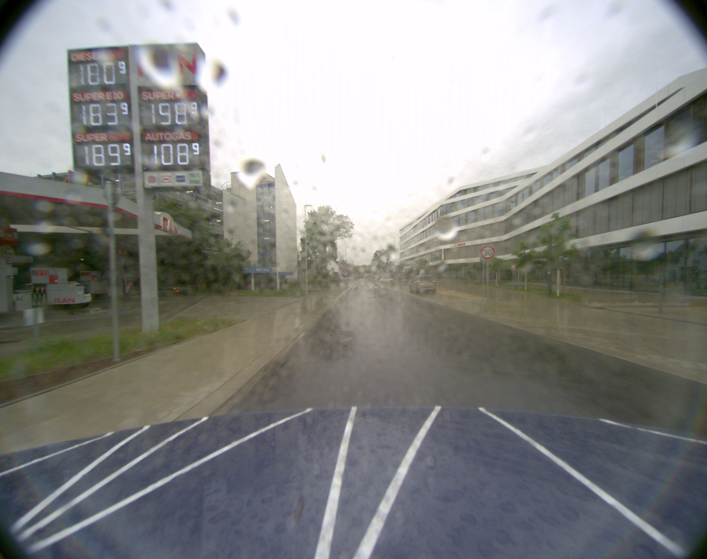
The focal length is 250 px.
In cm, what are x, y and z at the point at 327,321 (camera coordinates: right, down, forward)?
(-107, 156, 982)

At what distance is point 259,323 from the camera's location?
915 cm

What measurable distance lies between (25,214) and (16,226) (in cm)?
445

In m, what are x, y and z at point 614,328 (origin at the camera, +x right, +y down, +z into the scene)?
(8.11, 1.44, 7.74)

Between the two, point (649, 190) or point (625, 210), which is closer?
point (649, 190)

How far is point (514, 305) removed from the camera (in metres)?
13.9

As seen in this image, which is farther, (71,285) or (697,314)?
(71,285)

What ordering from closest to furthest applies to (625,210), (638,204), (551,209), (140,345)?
(140,345) → (638,204) → (625,210) → (551,209)

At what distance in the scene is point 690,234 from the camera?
1655 cm

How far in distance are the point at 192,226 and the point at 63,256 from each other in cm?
1456

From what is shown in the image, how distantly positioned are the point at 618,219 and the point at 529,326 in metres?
24.4

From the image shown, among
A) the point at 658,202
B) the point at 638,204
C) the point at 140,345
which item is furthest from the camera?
the point at 638,204

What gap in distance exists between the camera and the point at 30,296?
37.3 ft

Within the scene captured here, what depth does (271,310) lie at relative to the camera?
13.2 meters

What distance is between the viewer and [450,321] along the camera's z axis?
30.4 ft

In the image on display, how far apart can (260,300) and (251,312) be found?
6636 millimetres

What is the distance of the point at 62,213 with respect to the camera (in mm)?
10885

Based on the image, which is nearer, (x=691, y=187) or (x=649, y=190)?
(x=691, y=187)

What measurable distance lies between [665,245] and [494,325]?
21892 mm

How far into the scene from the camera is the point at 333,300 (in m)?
19.4

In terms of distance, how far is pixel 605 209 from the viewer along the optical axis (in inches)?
948

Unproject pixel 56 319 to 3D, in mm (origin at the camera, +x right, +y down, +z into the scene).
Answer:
(-13203, 1642, 10969)

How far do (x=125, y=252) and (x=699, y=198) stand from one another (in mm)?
40632
